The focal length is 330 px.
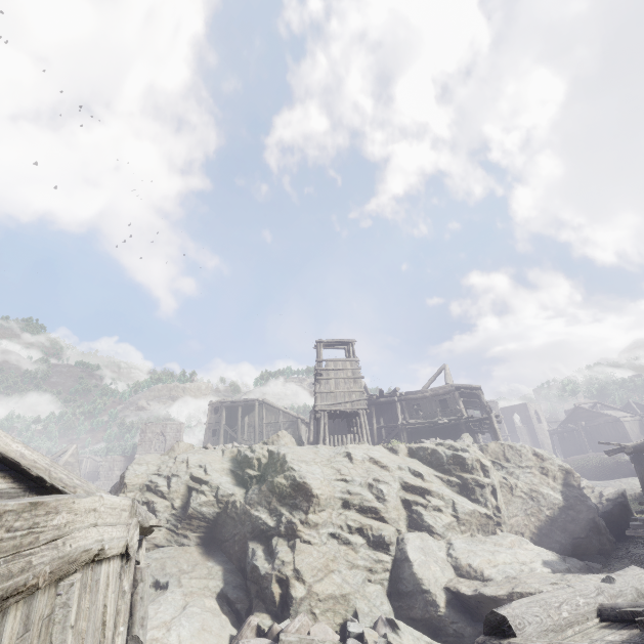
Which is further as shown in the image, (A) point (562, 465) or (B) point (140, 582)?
(A) point (562, 465)

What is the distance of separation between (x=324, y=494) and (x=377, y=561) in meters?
2.84

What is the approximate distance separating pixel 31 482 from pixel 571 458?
49.9 metres

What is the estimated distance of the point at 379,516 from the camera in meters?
12.9

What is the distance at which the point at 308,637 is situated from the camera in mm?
8316

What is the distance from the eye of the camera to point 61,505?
11.8 feet

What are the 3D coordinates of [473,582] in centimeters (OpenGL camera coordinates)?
(472, -822, -1019)

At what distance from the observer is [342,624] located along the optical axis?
32.6 ft

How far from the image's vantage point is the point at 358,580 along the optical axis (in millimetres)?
10949

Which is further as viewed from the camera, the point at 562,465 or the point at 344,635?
the point at 562,465

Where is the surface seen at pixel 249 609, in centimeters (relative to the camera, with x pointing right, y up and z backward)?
(-236, -943, -1051)

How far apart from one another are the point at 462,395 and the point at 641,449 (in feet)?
55.1

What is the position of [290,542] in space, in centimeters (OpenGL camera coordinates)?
(-113, -790, -1150)

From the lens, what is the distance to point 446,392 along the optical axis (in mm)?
29304

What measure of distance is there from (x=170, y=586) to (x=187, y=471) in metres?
4.32

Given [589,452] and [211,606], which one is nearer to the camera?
[211,606]

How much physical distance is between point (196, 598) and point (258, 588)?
7.14 feet

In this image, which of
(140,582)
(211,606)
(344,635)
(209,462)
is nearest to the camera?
(140,582)

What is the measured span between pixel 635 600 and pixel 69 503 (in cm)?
928

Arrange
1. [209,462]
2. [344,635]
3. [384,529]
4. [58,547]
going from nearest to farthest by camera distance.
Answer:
[58,547]
[344,635]
[384,529]
[209,462]

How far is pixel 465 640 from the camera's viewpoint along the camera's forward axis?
9306 millimetres

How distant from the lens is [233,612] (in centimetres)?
1088

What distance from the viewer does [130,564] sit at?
565 cm
